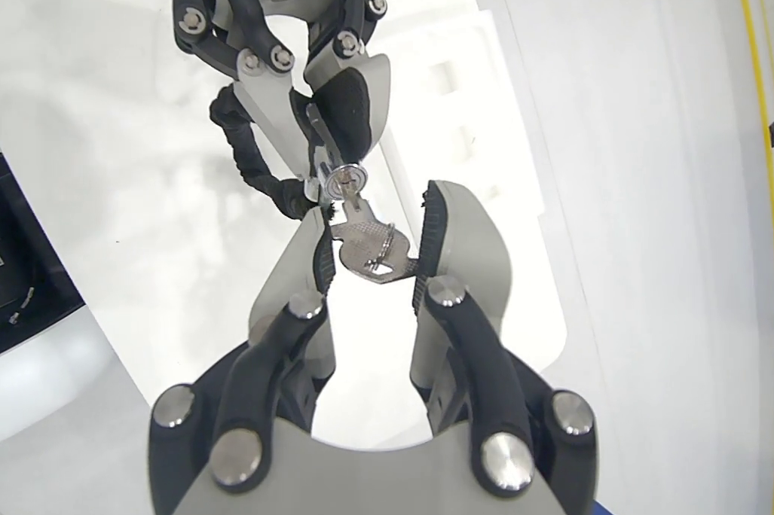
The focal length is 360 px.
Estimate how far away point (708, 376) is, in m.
1.943
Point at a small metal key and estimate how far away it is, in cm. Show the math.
Pixel: (374, 251)
Endpoints: (343, 223), (405, 277)
Size in pixels = sqrt((405 - 343)^2 + (277 - 223)^2) = 82 px
Physical size ≈ 2.7 cm
Distance = focal length * physical size / size in pixels = 360 * 2.7 / 82 = 11.9 cm
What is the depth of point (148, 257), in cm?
38.7
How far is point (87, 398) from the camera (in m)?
0.836
